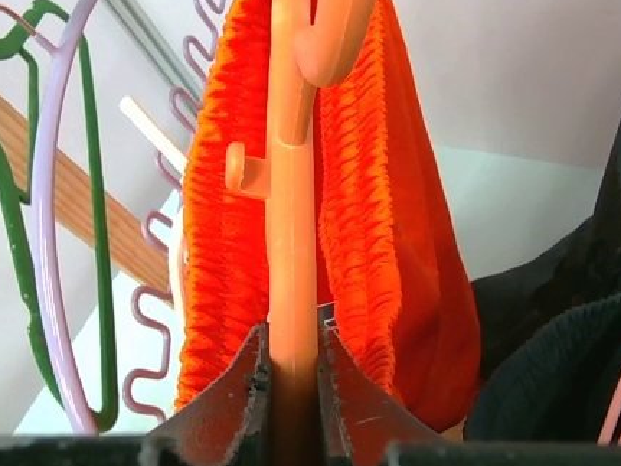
(1) what depth is pixel 211,429 at
Tell me briefly.
Solution: Around 0.080 metres.
(2) I want to know how far pixel 54,103 is from pixel 211,429. Tell me briefly.
Solution: Straight line: 0.260 metres.
(3) Please tell me the depth of pixel 300,231 as seen from the camera. Tell me briefly.
Solution: Depth: 0.129 metres.
(4) Looking at this photo, what's the depth of pixel 288,163? Tell me briefly.
Solution: It's 0.133 metres away.
(5) Range to pixel 287,419? Tell me briefly.
Solution: That's 0.113 metres.
(6) Give the range difference of pixel 54,103 relative to pixel 349,240. Tell me briefly.
Solution: Looks like 0.131 metres.
(7) Please compute the straight-line distance between pixel 300,231 and pixel 421,26. Tell me briefly.
Solution: 0.578 metres
